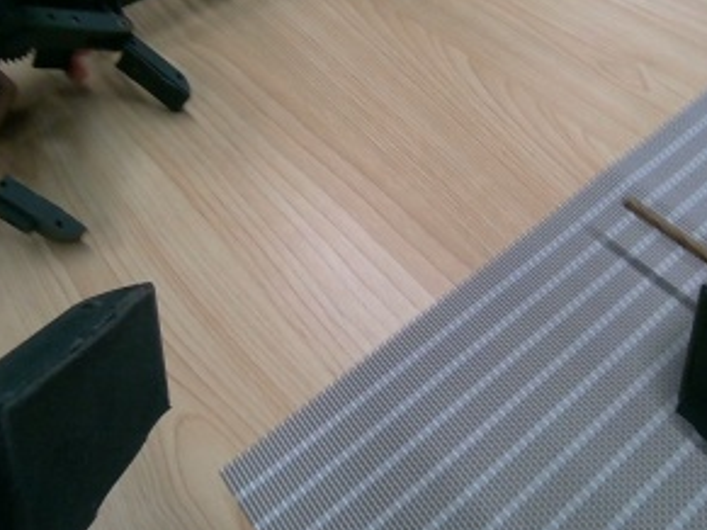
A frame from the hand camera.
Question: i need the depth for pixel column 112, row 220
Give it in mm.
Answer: 267

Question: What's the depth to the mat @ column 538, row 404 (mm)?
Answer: 195

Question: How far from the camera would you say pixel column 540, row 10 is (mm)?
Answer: 323

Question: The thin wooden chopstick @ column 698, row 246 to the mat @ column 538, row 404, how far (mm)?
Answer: 103

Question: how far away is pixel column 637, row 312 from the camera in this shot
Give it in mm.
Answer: 210

